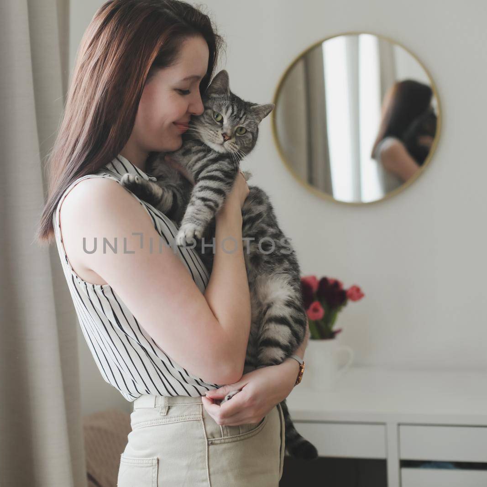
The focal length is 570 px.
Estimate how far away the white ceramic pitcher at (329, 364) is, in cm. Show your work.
Edges: (328, 339), (328, 389)
True size ≈ 19.0 cm
Apparent size = 389 − 339 = 50 px
Depth = focal length × true size / apparent size = 570 × 19.0 / 50 = 216.6 cm
